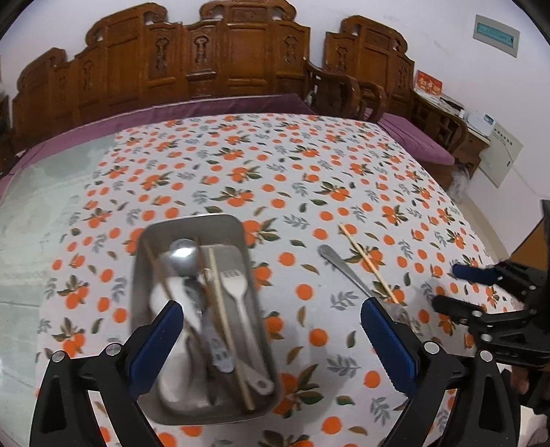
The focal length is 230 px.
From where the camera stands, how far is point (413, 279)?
28.0 centimetres

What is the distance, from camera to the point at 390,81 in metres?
1.162

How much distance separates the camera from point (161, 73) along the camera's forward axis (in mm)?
911

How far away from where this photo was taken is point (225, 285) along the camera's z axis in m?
0.228

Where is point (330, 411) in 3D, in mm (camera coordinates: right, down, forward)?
(57, 185, 162)

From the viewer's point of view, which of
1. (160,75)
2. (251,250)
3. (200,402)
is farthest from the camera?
(160,75)

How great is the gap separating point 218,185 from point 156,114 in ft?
2.750

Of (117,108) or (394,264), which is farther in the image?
(117,108)

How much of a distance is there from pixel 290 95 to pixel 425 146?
0.760 meters

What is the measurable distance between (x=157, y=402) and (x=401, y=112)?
1.807 m

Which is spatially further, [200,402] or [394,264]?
[394,264]

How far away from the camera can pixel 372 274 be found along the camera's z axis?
281 mm

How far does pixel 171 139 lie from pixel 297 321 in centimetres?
48.6

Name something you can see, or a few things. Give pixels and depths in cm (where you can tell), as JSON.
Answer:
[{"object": "steel fork", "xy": [348, 272], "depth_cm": 27.5}, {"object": "table", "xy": [35, 216]}, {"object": "metal tray", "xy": [196, 224], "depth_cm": 25.4}]

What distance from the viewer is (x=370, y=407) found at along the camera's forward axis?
0.163m

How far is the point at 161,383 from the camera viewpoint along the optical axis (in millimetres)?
155

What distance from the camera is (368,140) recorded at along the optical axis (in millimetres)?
582

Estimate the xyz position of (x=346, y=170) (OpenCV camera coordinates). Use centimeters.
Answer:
(14.9, -11.3, 44.9)
